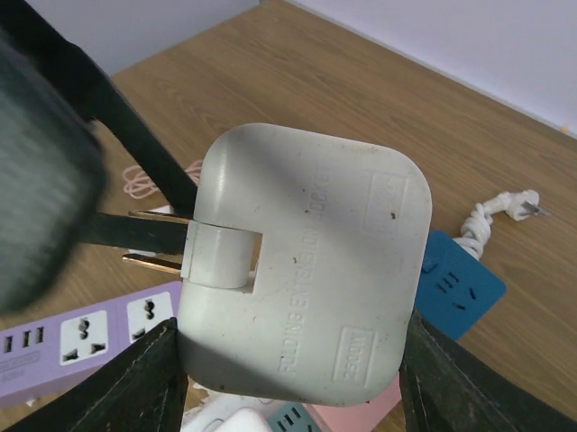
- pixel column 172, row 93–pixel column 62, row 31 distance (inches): 6.5
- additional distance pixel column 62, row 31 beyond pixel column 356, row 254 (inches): 15.0
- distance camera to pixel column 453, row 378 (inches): 2.7
